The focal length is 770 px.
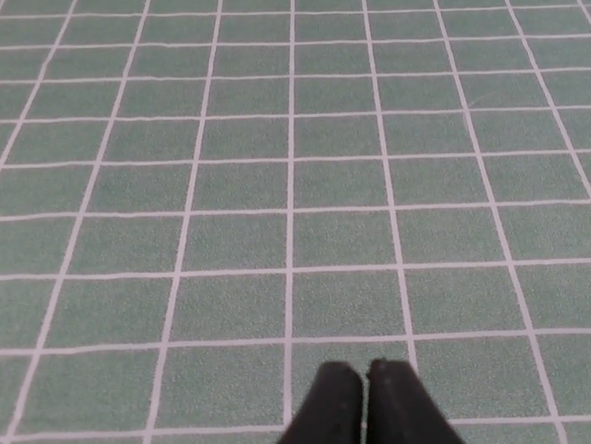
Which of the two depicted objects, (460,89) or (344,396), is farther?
(460,89)

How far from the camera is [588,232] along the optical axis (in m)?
0.34

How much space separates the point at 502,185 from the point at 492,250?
4.8cm

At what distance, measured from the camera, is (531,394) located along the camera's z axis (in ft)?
0.92

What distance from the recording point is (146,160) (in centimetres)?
40.6

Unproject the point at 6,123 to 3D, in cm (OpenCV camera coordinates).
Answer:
(-15.9, -5.4, 43.9)

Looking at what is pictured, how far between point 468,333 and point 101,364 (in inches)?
5.69

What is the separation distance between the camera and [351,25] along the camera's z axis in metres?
0.51

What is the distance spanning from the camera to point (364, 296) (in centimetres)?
32.4

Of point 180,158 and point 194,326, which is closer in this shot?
point 194,326

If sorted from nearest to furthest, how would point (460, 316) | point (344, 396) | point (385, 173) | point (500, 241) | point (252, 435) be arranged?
point (344, 396) → point (252, 435) → point (460, 316) → point (500, 241) → point (385, 173)

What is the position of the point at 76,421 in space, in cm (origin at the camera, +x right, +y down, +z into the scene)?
(-7.9, 7.2, 28.5)

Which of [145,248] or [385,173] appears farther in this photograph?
[385,173]

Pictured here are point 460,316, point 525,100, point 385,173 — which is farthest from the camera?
point 525,100

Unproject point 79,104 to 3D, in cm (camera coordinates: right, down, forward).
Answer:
(-12.3, -6.7, 45.1)

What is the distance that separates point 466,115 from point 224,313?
188mm

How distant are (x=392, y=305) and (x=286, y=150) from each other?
0.402ft

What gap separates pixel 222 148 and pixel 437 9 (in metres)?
0.20

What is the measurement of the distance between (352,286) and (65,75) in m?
0.25

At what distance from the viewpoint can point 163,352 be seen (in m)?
0.31

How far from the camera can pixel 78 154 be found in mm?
413

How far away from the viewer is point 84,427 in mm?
283

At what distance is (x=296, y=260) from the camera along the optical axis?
1.123 ft
